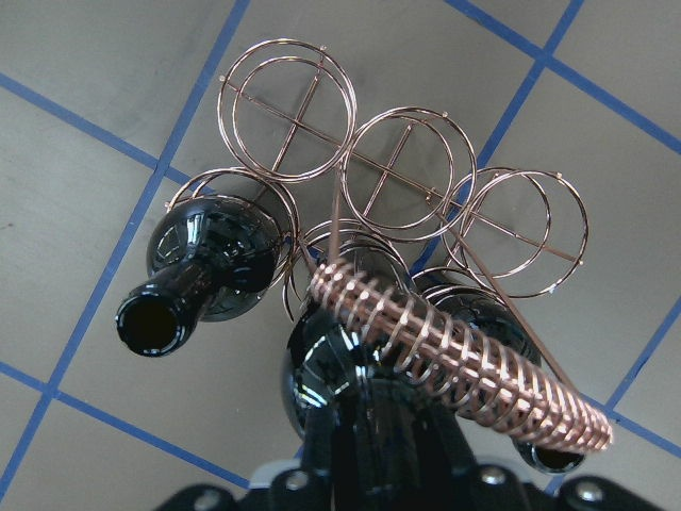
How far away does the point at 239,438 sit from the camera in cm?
47.8

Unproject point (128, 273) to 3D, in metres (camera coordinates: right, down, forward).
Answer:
(-0.196, 0.019, 0.441)

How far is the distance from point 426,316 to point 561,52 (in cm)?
36.9

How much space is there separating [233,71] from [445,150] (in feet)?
0.617

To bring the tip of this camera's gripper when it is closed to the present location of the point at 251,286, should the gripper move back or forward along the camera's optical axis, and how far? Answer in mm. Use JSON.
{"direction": "forward", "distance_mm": 116}

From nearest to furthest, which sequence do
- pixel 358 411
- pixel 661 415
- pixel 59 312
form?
pixel 358 411 < pixel 59 312 < pixel 661 415

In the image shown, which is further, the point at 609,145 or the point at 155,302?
the point at 609,145

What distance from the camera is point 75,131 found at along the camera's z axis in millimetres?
414

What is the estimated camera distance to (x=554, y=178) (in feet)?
1.402

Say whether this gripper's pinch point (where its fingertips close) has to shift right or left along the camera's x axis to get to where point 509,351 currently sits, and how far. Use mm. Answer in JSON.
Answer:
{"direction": "right", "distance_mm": 35}

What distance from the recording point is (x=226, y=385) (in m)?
0.466

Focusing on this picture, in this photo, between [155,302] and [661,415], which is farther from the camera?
[661,415]

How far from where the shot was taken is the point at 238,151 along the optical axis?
0.422m

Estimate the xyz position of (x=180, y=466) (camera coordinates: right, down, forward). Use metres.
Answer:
(-0.164, 0.211, 0.483)

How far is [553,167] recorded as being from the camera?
1.415 feet

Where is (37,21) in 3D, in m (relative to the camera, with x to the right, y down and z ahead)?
(-0.251, -0.187, 0.396)

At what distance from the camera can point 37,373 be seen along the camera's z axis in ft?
1.504

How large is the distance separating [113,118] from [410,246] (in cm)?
27.7

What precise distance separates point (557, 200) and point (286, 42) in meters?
0.270

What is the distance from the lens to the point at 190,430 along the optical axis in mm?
475

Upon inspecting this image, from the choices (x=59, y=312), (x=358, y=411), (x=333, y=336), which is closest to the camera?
(x=358, y=411)

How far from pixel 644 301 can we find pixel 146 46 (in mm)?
496

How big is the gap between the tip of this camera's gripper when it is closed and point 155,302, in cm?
9.6

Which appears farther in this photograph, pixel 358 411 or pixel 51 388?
pixel 51 388

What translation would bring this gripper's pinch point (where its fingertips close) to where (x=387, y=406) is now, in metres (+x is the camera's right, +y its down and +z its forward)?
(0.001, -0.016, -0.018)

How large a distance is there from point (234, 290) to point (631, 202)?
0.367 metres

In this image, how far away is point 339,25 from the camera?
1.320ft
